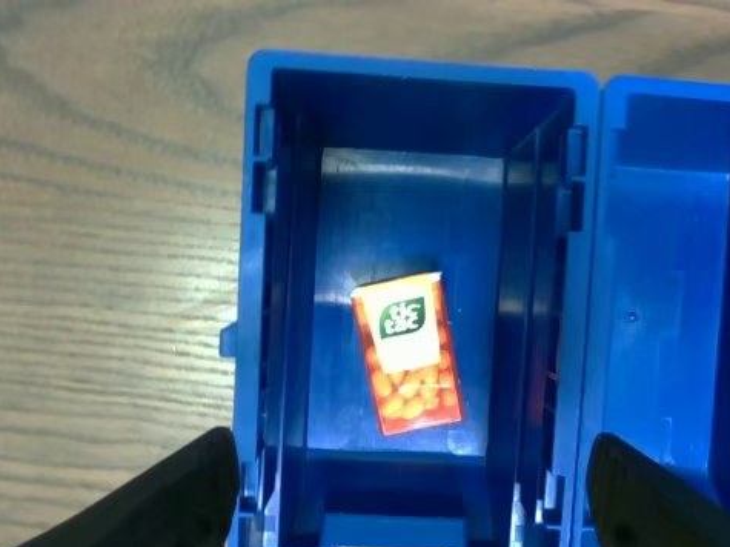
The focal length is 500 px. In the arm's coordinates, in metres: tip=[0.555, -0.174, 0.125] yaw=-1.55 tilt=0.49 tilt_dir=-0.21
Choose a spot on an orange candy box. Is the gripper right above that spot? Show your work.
Orange candy box: pixel (412, 352)
Spot straight below the gripper: (389, 371)
Error right in the image ≈ 0.008 m
Error up in the image ≈ 0.007 m
Image right, in the arm's axes = (cos(yaw), sin(yaw)) = (cos(-1.55), sin(-1.55)) = (0.021, -1.000)
Image up, in the arm's axes = (-sin(yaw), cos(yaw)) = (1.000, 0.021)
Move = error right × image right + error up × image up = 0.008 × (0.021, -1.000) + 0.007 × (1.000, 0.021) = (0.007, -0.008) m
Target = tip + move = (0.555, -0.174) + (0.007, -0.008) = (0.562, -0.182) m
Length of the move = √(0.007² + (-0.008)²) = 0.011 m
Lined up (within 0.02 m)? 0.011 < 0.02, so yes
